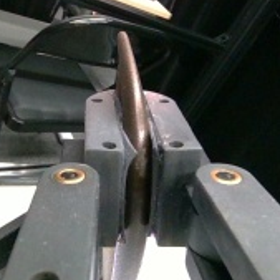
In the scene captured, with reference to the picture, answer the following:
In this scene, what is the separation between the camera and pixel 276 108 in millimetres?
1309

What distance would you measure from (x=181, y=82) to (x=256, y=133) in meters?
0.349

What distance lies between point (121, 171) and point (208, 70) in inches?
54.39

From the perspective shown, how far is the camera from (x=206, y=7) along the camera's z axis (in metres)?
1.252

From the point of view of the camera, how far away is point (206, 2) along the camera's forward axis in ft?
4.076

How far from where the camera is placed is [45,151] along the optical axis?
5.047 feet

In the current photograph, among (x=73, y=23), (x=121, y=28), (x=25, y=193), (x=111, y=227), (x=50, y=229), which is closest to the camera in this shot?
(x=50, y=229)

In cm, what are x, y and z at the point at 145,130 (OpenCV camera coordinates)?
(0.1, -0.3, 9.5)

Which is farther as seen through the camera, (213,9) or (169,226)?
(213,9)

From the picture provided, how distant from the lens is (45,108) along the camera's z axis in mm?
1028

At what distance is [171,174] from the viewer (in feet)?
0.281

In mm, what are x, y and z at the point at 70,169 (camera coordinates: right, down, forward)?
(-15, 6, 77)

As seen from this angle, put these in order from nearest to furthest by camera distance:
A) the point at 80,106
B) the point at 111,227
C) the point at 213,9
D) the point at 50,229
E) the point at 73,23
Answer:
the point at 50,229, the point at 111,227, the point at 73,23, the point at 80,106, the point at 213,9

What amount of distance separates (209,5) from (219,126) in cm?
47.8

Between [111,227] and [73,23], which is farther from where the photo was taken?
[73,23]

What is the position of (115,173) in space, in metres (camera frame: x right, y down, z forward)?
(-0.006, 0.008, 0.084)

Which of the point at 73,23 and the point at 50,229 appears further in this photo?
the point at 73,23

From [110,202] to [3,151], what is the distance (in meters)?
1.429

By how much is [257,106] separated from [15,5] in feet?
3.829

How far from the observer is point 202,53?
1397 millimetres

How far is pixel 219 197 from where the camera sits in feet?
0.233

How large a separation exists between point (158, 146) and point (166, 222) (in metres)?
0.019

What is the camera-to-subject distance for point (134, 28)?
867 mm
